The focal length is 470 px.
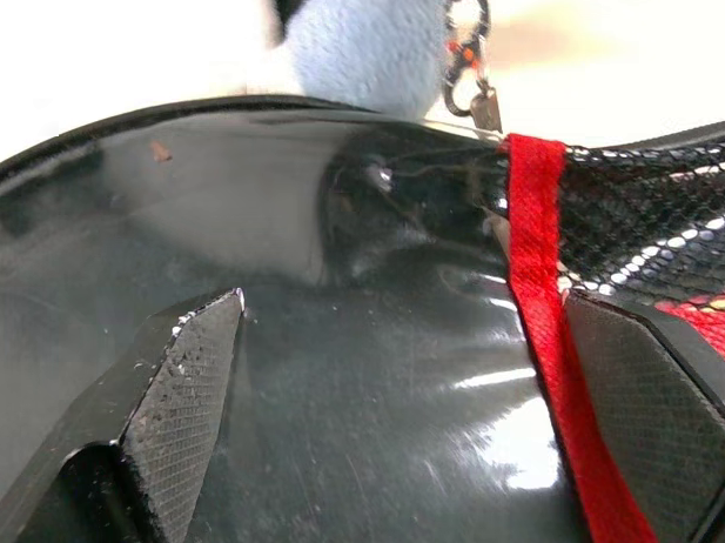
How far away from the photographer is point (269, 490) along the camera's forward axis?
9.3 cm

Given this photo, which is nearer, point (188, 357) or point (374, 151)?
point (188, 357)

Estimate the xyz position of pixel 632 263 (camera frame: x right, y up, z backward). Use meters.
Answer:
(0.065, 0.002, -0.111)

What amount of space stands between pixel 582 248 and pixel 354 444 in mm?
71

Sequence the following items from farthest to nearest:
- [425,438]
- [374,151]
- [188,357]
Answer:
[374,151] → [425,438] → [188,357]

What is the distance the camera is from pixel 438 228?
11.8 centimetres

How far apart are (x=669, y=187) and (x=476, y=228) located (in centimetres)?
4.7

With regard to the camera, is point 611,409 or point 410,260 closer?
point 611,409

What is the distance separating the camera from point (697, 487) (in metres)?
0.06

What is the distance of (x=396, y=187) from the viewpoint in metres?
0.12

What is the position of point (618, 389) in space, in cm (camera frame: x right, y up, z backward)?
(4.5, -2.1, -8.2)

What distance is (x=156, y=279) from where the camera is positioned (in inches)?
4.48

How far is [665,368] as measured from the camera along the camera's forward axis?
70mm

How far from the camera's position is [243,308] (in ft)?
0.36

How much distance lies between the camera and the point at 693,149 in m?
0.11

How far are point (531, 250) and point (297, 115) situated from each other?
0.07m

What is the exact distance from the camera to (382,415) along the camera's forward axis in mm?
99

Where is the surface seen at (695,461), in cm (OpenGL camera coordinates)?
(4.6, -2.6, -6.4)

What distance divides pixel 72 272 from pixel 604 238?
0.13 m

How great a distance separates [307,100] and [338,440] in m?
0.09

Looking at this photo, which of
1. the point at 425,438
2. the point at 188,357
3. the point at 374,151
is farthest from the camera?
the point at 374,151

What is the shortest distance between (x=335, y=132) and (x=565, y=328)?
76mm

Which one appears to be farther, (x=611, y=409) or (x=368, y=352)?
(x=368, y=352)
